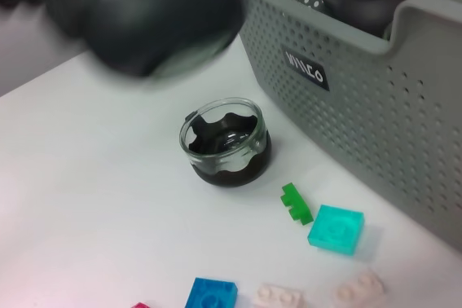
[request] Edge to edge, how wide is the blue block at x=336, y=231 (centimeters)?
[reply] 3.3 cm
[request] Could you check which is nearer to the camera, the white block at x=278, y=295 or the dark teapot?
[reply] The white block
